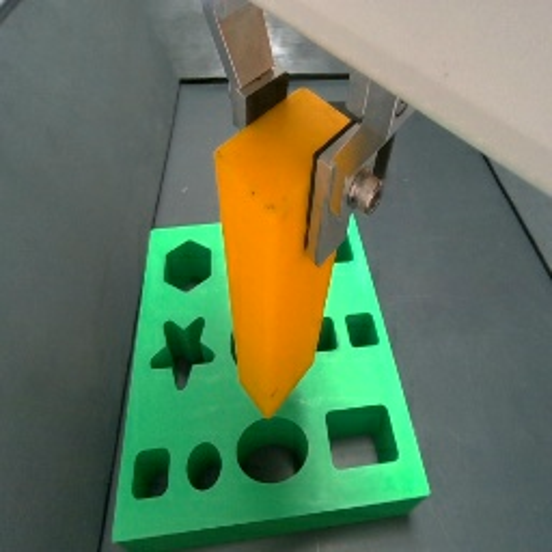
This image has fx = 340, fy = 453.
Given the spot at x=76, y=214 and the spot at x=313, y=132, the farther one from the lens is the spot at x=76, y=214.
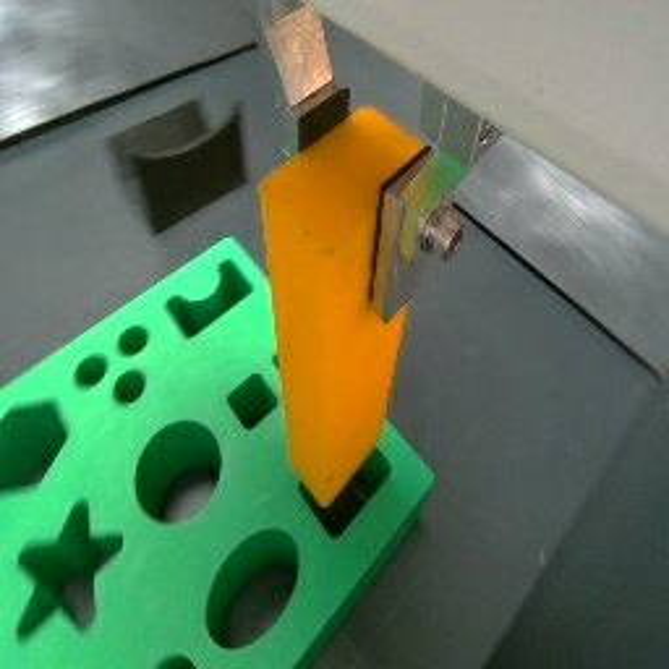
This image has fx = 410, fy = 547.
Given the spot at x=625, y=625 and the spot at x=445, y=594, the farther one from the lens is the spot at x=445, y=594.
